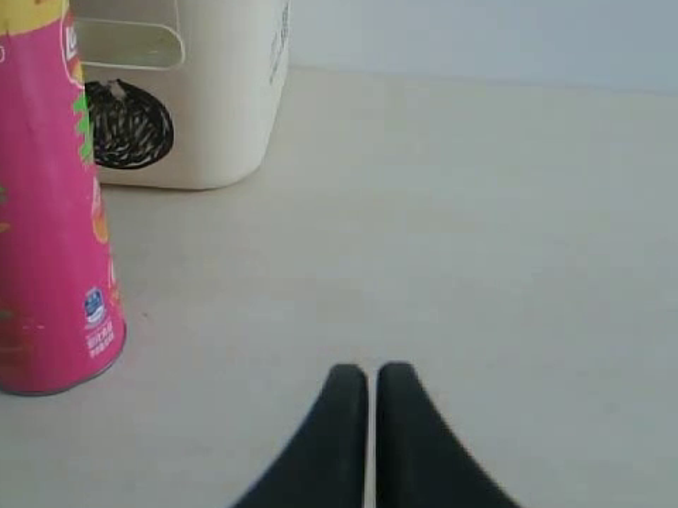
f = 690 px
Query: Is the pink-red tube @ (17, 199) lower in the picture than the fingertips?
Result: no
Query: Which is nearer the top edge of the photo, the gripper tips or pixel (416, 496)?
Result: the gripper tips
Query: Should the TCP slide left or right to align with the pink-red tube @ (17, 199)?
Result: left
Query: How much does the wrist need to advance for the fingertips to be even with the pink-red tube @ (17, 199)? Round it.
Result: roughly 15 centimetres
